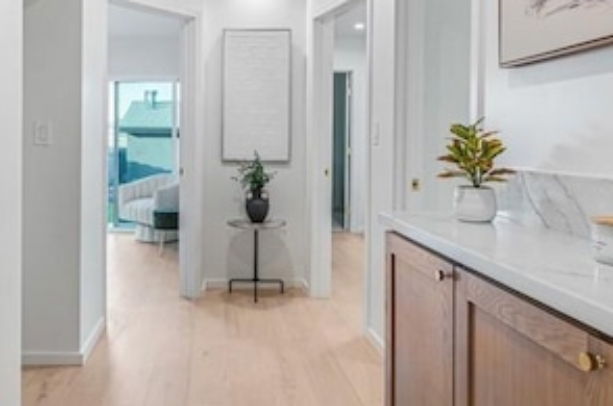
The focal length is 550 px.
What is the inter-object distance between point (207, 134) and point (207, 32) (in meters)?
0.81

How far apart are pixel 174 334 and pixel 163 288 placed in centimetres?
106

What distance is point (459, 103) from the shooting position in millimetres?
3246

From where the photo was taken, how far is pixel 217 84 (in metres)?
4.15

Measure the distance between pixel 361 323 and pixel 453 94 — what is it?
1.55 metres

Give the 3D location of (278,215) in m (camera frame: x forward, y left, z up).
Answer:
(4.41, 0.26, -0.07)

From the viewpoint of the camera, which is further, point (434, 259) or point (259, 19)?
point (259, 19)

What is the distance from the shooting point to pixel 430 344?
1592mm

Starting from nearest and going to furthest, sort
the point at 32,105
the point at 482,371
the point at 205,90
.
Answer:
the point at 482,371 → the point at 32,105 → the point at 205,90

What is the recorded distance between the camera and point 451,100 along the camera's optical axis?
3.23 meters

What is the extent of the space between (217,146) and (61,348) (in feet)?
6.35

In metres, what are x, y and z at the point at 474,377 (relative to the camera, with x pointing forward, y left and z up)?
(1.36, -0.36, -0.38)

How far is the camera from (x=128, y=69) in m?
6.58

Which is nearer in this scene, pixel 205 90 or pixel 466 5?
pixel 466 5

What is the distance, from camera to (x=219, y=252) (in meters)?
4.36

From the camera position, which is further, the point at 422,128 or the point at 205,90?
the point at 205,90

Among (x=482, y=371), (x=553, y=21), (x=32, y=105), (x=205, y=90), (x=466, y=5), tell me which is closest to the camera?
(x=482, y=371)

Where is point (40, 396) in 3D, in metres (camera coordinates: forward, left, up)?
(2.50, 1.23, -0.87)

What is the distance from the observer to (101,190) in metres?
3.11

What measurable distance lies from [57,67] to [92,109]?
13.4 inches

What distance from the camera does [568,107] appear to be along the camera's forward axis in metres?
1.57

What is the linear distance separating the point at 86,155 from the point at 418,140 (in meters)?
1.75

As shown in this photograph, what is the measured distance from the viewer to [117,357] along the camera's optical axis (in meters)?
2.98
